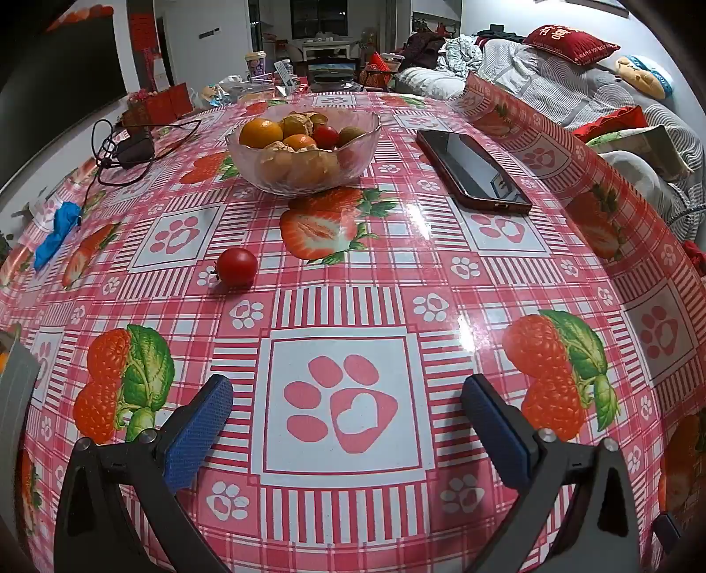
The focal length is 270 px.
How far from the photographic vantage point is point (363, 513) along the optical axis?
0.262 feet

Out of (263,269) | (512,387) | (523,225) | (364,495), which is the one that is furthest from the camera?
(523,225)

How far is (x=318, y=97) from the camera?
39.7 centimetres

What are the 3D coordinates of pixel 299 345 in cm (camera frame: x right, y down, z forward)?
(-2.2, 2.1, 12.2)

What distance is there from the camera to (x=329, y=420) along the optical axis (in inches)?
4.04

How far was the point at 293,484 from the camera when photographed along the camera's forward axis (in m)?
0.087

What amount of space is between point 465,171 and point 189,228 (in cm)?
23.6

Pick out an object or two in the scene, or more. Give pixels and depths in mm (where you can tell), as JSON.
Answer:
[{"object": "glass fruit bowl", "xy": [304, 150]}, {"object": "cherry tomato", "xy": [237, 266], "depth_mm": 132}]

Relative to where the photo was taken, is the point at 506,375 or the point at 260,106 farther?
the point at 260,106

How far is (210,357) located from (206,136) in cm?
36.7

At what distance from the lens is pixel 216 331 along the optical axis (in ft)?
0.416

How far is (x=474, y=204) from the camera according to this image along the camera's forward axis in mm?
184

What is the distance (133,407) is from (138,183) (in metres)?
0.292

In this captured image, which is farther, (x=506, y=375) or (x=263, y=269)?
(x=263, y=269)

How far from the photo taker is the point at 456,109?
371 millimetres

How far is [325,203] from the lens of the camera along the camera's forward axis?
187 millimetres

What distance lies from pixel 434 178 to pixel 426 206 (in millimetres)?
50

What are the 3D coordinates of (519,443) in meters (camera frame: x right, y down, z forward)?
(0.051, 0.042, 0.060)
